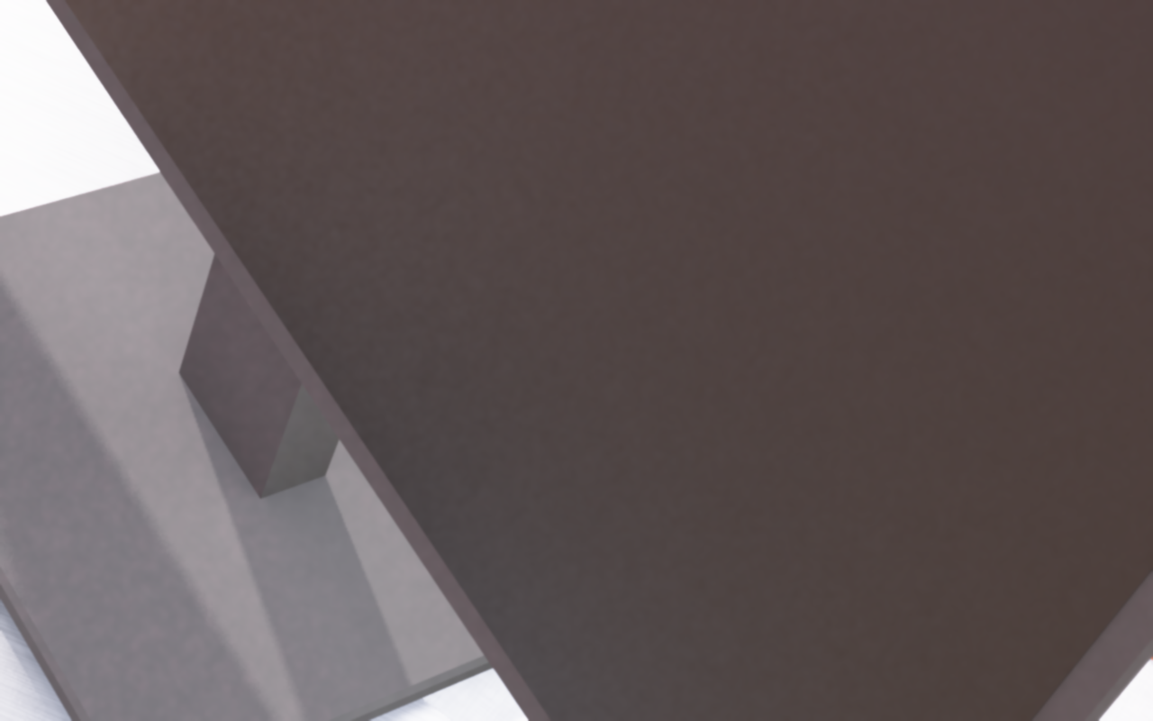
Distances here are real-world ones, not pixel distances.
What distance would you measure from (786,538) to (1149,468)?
4.83 inches

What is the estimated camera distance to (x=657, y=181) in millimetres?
641

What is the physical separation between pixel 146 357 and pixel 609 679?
251 mm

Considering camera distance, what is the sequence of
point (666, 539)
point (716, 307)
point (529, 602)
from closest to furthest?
point (716, 307) < point (666, 539) < point (529, 602)

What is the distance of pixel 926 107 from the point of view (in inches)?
22.03

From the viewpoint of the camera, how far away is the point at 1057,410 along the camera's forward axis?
1.816 feet

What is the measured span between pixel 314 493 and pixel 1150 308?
415 mm

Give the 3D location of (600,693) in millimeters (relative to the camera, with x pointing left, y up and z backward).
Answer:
(-6, -89, -726)

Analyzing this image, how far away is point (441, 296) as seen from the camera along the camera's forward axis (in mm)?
734

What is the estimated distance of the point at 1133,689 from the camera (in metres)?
0.95

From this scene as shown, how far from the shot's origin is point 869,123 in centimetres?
57.5

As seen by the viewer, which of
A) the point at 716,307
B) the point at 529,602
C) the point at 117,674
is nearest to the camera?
the point at 716,307

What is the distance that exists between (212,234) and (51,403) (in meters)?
0.09

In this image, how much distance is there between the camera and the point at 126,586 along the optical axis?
843 mm

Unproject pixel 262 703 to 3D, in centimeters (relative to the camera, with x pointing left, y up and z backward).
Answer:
(9.6, -10.5, -83.2)

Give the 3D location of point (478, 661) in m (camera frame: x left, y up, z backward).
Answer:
(0.031, -0.096, -0.866)

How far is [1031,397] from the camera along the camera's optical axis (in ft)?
1.83

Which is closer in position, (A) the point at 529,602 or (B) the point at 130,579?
(A) the point at 529,602

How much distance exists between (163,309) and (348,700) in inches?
6.26

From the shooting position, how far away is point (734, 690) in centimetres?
67.5

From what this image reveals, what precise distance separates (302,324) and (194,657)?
113 mm

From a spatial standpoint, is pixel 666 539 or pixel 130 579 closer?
pixel 666 539

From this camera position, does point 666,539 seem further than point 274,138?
No
